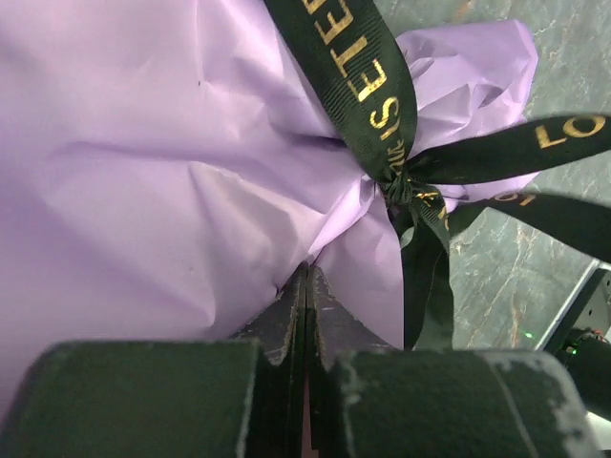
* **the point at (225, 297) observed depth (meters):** 0.131
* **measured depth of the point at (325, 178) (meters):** 0.129
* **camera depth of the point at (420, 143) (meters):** 0.147
